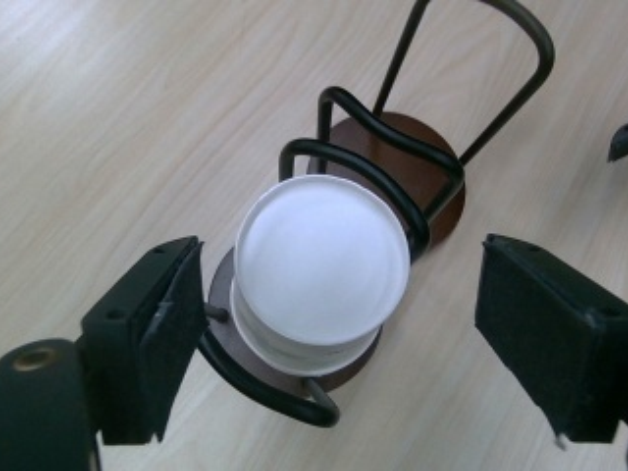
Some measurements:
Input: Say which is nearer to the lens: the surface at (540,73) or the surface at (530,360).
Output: the surface at (530,360)
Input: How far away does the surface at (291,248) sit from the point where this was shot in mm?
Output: 130 mm
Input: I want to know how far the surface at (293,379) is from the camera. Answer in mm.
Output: 245 mm
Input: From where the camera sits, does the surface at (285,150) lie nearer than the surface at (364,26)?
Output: yes
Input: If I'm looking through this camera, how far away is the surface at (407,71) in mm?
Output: 327 mm
